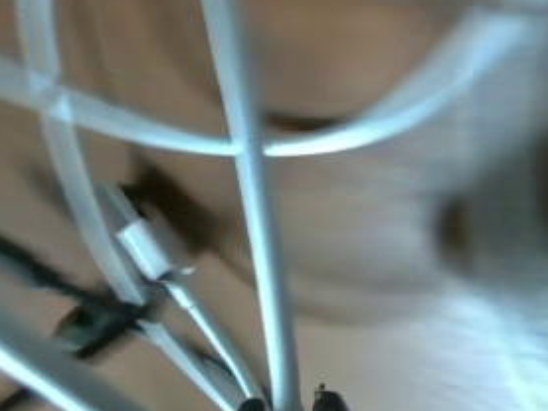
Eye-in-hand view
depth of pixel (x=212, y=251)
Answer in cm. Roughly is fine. Seen from the camera, pixel (x=212, y=251) lies at a depth of 15 centimetres.
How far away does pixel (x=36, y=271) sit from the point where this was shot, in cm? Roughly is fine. The camera is separated from pixel (x=36, y=271) by 21 centimetres.
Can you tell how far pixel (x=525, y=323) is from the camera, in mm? The depth of pixel (x=525, y=323) is 102 millimetres.
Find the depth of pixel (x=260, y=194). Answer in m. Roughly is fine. Along the camera's viewing axis, pixel (x=260, y=194) is 0.13 metres out.
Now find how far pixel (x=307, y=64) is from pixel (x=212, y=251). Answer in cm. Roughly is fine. The segment joining pixel (x=212, y=251) and pixel (x=307, y=64) has a length of 6 centimetres.
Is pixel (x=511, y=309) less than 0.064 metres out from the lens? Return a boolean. false
